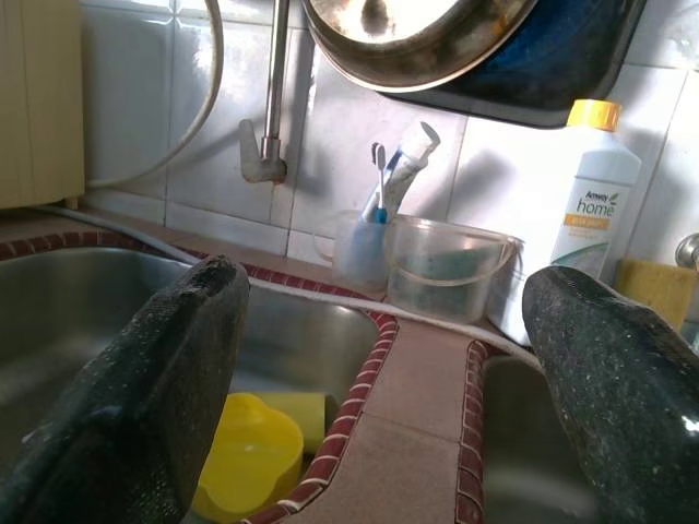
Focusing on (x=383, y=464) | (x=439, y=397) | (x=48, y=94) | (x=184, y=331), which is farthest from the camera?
(x=48, y=94)

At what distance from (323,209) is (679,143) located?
1.245ft

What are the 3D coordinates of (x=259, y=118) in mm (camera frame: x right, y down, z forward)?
(-112, -170, 549)

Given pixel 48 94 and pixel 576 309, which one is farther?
pixel 48 94

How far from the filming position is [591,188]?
37.5cm

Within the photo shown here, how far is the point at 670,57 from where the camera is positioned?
0.421 metres

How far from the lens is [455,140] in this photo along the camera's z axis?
0.491m

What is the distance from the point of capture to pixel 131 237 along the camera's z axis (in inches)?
21.58

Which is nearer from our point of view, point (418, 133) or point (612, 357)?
point (612, 357)

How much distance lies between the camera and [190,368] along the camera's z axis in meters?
0.067

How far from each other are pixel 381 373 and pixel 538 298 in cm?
25.1

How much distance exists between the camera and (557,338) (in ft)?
0.283

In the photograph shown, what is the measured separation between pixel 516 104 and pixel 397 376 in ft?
0.955

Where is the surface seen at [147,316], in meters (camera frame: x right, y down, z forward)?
(-0.031, 0.010, 0.068)

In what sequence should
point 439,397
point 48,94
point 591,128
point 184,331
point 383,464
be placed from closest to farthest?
point 184,331
point 383,464
point 439,397
point 591,128
point 48,94

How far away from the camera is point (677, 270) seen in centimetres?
43.0

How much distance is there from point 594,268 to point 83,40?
67.7cm

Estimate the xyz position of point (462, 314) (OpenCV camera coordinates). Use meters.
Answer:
(0.106, 0.057, 0.415)

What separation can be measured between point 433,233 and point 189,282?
1.084 ft

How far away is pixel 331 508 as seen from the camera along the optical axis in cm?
20.5

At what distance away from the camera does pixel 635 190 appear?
451 millimetres

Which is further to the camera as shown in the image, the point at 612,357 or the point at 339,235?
the point at 339,235

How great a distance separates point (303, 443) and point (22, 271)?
0.353 metres
